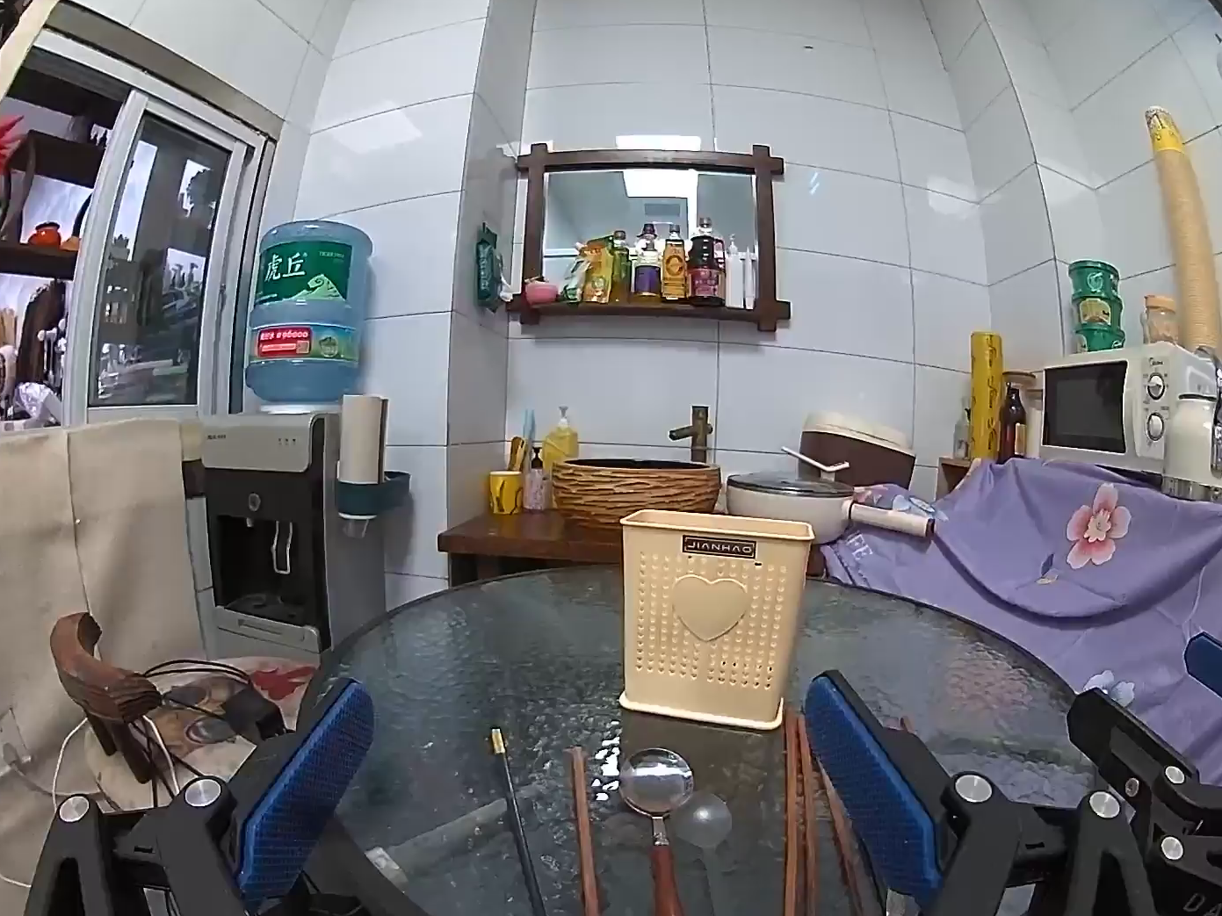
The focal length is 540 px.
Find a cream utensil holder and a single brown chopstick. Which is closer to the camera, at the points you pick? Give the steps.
Cream utensil holder: at (714, 618), depth ≈ 38.2 cm
Single brown chopstick: at (591, 890), depth ≈ 22.2 cm
Comparison: 22.2 < 38.2
Closer: single brown chopstick
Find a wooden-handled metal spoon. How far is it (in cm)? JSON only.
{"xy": [661, 847], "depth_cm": 25.2}
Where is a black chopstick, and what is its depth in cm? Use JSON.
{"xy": [523, 847], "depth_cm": 25.6}
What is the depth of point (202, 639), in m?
0.942
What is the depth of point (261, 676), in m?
0.609
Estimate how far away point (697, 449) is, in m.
1.367
